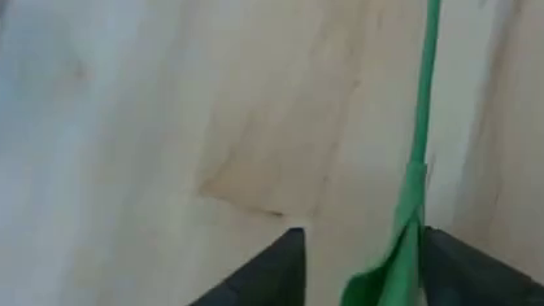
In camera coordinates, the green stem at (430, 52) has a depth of 146 millimeters.
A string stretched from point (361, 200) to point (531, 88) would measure 72 millimeters.
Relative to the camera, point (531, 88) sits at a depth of 138 millimeters.
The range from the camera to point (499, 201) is 135 millimeters.
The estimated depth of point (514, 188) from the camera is 135 millimeters.
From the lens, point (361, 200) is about 144 millimeters away.
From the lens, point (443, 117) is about 142 millimeters away.
